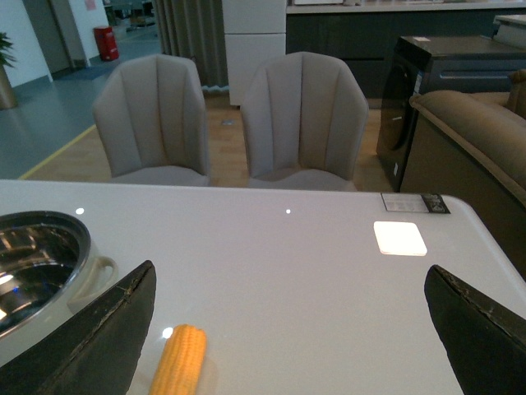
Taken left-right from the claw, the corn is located 10.5 cm to the left.
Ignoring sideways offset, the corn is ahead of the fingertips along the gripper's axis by 13.7 cm.
